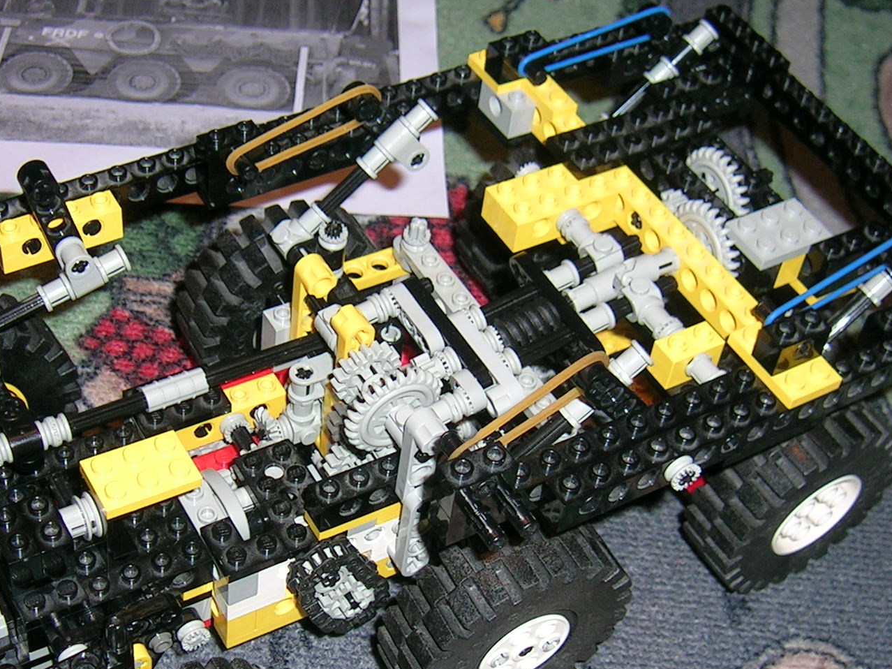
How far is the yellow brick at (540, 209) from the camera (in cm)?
38.5
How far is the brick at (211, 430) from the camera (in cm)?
38.7
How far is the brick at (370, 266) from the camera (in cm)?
39.8
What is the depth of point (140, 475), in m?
0.340
